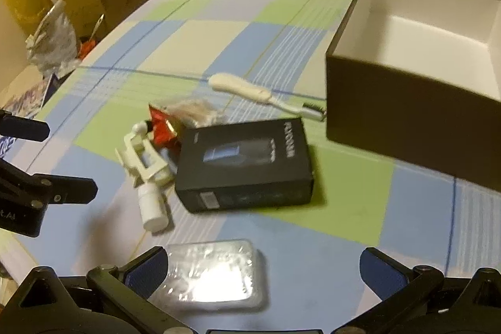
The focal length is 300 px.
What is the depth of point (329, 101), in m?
0.279
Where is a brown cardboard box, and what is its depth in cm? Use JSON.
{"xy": [436, 80], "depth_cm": 20.1}
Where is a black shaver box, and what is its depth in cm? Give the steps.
Pixel: (250, 163)
Edge pixels: (177, 170), (310, 160)
Span in the image = √((310 - 177)² + (170 - 160)²) = 133 px
True span ≈ 12.6 cm
Distance = focal length · true span / span in the image = 300 · 12.6 / 133 = 28.4 cm
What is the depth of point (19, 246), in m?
0.299
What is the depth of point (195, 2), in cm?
58.8
